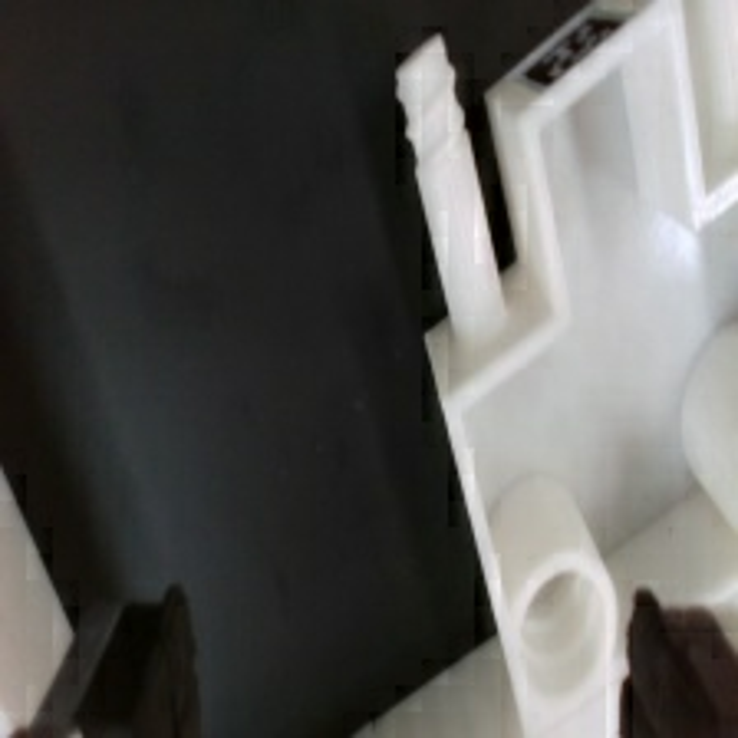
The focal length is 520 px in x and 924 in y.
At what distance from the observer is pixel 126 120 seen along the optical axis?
142 millimetres

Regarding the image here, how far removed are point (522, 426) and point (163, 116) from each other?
11.8 centimetres

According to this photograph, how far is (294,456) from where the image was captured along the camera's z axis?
6.52 inches

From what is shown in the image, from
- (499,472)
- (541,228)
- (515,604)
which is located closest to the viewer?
(541,228)

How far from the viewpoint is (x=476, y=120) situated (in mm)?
147

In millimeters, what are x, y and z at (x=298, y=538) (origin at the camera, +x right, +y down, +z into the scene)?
(-25, 33, 172)

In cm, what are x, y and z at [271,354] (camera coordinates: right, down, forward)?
(-3.1, -0.2, 15.8)

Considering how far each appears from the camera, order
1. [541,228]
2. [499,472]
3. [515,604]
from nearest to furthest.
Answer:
1. [541,228]
2. [515,604]
3. [499,472]

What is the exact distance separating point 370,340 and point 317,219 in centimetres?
2.6

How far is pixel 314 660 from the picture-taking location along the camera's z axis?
182 mm

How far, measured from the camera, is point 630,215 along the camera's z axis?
0.155 metres

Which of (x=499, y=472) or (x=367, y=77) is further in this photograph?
(x=499, y=472)

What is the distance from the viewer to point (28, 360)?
15.4cm

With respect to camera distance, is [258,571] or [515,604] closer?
[515,604]

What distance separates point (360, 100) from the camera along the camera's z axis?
0.473ft

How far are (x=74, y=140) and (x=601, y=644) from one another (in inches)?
6.68

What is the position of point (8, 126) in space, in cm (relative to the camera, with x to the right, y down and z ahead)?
(-9.9, -3.6, 14.0)

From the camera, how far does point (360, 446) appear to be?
0.166 meters

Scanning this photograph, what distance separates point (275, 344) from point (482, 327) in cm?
6.2

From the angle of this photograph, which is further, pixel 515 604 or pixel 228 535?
pixel 228 535

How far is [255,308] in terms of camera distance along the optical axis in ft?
0.508

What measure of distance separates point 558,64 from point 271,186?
0.078 meters

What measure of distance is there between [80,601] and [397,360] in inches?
4.45
